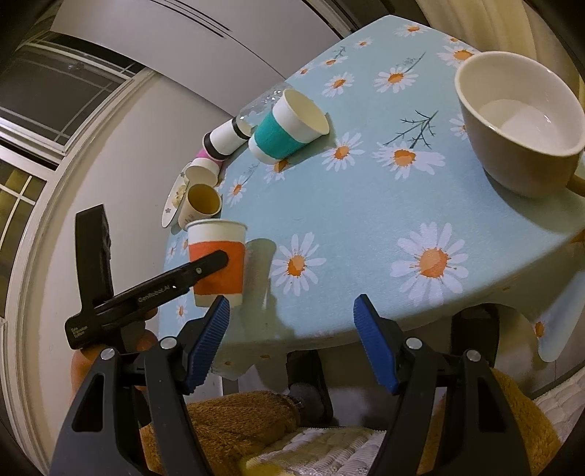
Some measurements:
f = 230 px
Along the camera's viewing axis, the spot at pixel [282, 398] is 45.2 centimeters out.
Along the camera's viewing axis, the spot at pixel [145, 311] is 13.5 centimeters out.
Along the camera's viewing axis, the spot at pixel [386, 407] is 42.1 centimeters out.
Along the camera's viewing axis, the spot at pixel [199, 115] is 127.1 centimeters out.
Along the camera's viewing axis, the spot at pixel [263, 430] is 32.8 centimeters out.
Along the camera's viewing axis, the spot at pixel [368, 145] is 20.6 centimeters out.
